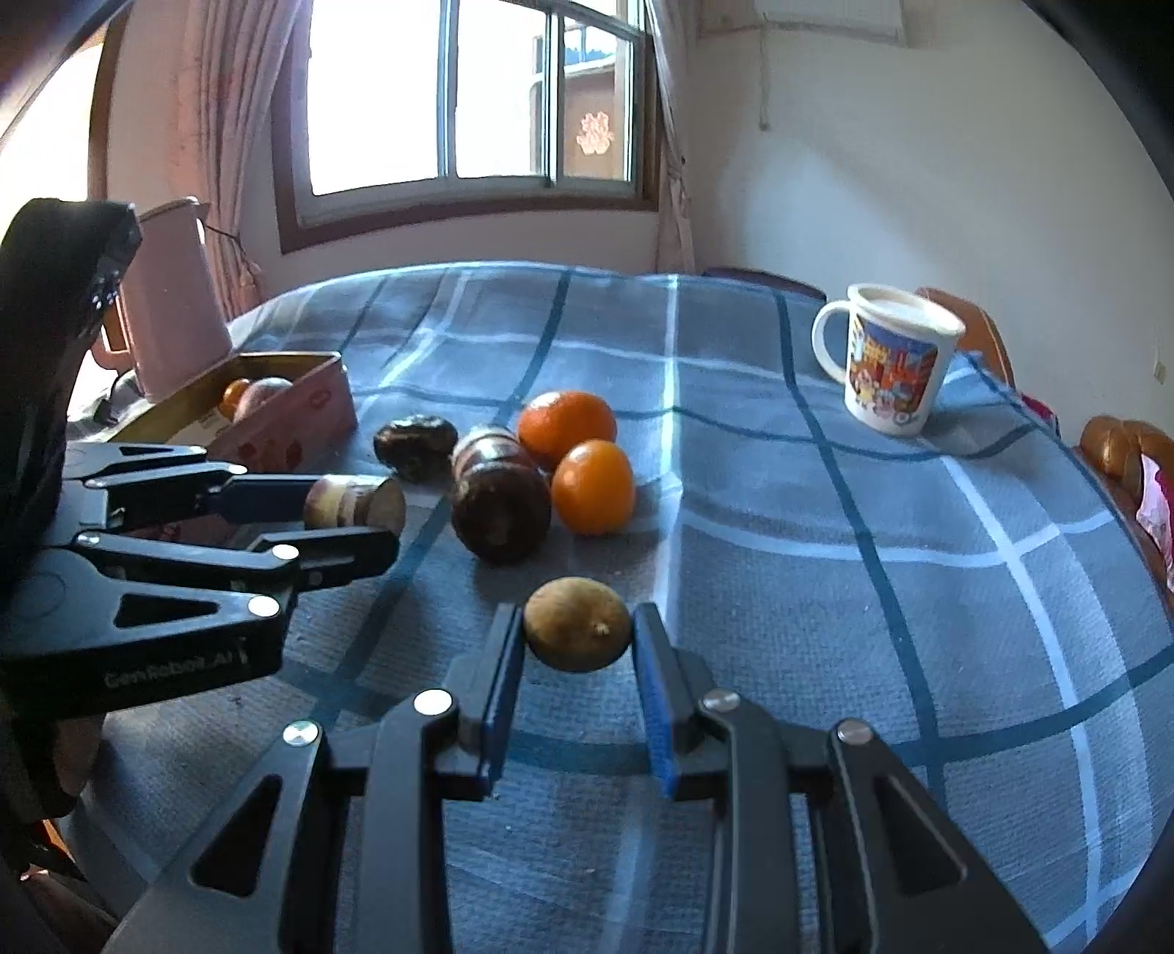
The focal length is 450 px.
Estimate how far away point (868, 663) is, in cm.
13.3
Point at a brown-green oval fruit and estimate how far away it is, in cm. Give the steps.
Pixel: (577, 624)
Opposite edges: (523, 624), (631, 624)
Size in the image = 631 − 523 = 108 px
Real size ≈ 2.8 cm
Distance from the camera = focal length × real size ÷ size in the image = 450 × 2.8 ÷ 108 = 11.7 cm
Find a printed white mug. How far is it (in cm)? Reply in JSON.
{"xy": [902, 339], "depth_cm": 22.8}
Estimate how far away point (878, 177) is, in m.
1.373
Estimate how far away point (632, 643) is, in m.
0.113
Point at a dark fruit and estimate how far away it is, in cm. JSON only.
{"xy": [417, 445], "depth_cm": 20.9}
